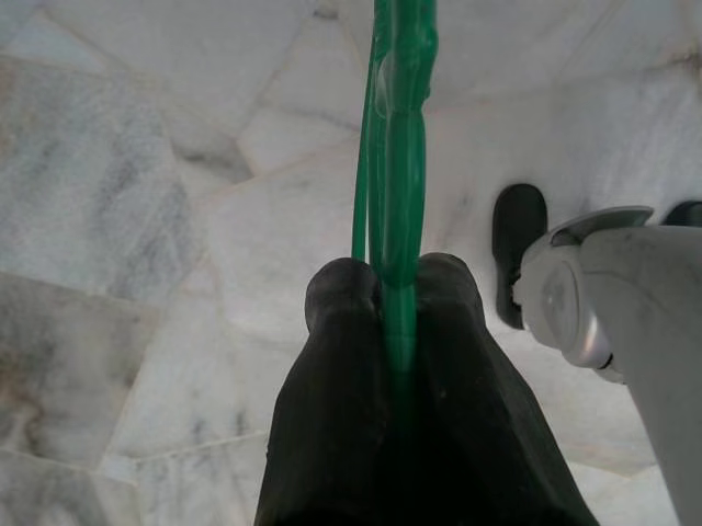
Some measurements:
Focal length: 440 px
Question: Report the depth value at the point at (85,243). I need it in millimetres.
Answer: The camera's distance to the point at (85,243) comes out to 678 millimetres.

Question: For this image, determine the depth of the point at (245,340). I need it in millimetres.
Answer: The depth of the point at (245,340) is 678 millimetres.

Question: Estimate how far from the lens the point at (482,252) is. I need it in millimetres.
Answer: Along the camera's viewing axis, the point at (482,252) is 609 millimetres out.

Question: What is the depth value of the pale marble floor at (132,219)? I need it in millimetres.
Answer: In this image, the depth of the pale marble floor at (132,219) is roughly 664 millimetres.

